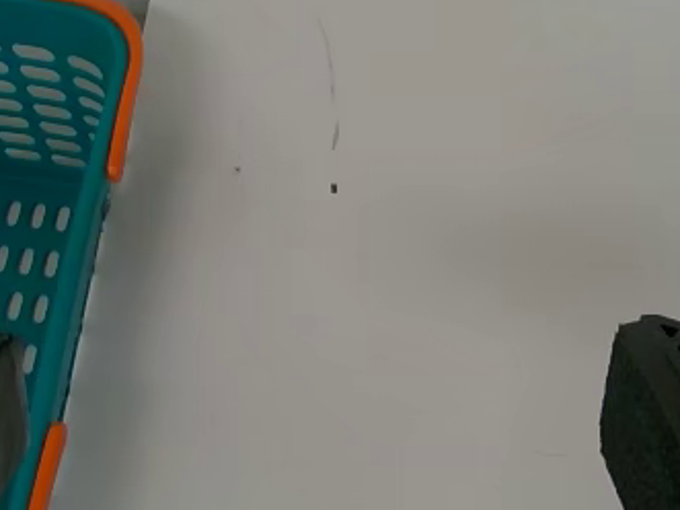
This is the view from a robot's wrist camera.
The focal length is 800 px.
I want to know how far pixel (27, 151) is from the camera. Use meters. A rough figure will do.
That's 0.59 meters.
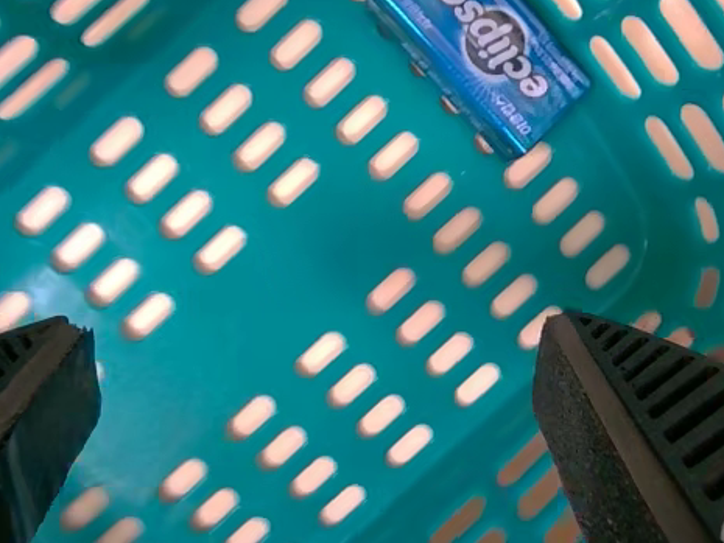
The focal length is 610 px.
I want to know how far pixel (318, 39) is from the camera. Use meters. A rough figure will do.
That's 0.23 meters.
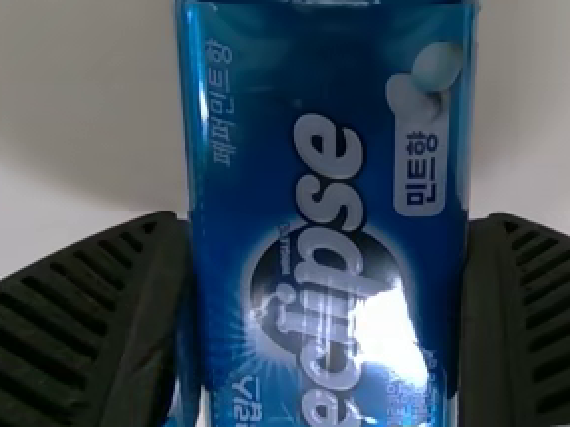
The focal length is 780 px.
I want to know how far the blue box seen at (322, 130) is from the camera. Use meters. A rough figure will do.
That's 0.10 meters.
